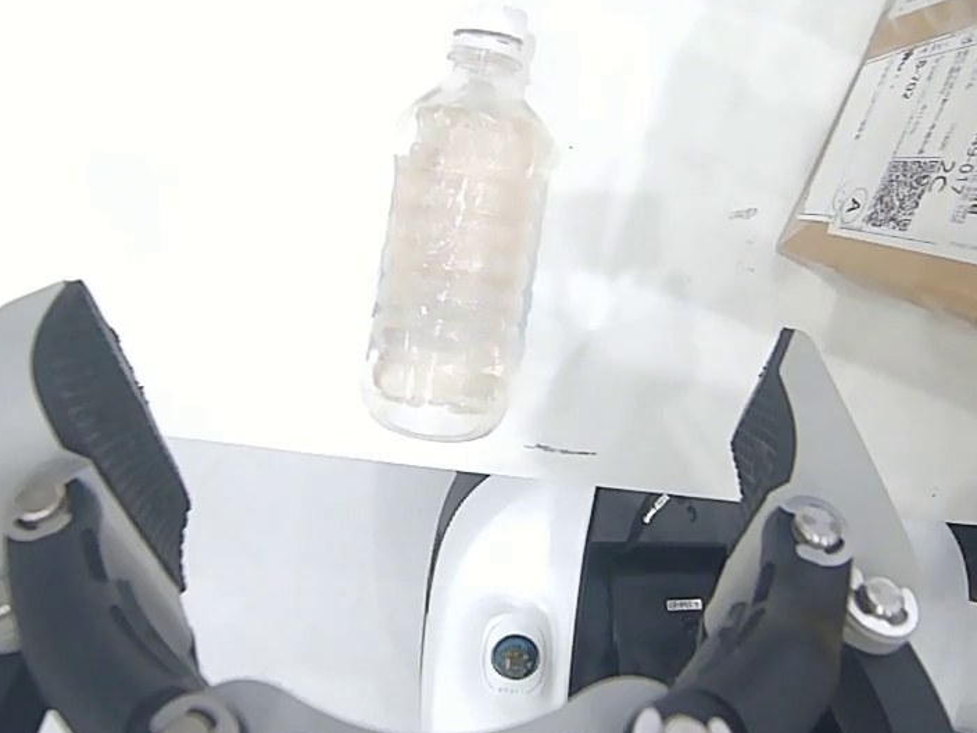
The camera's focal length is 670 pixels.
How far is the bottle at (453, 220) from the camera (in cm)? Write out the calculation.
Actual size ≈ 6.3 cm
Opposite edges: (391, 212), (539, 233)
Size in pixels = √((539 − 391)² + (233 − 212)²) = 149 px
Distance = focal length × actual size ÷ size in pixels = 670 × 6.3 ÷ 149 = 28.3 cm
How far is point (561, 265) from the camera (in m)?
0.323
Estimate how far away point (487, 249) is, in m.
0.273
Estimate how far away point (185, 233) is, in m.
0.329
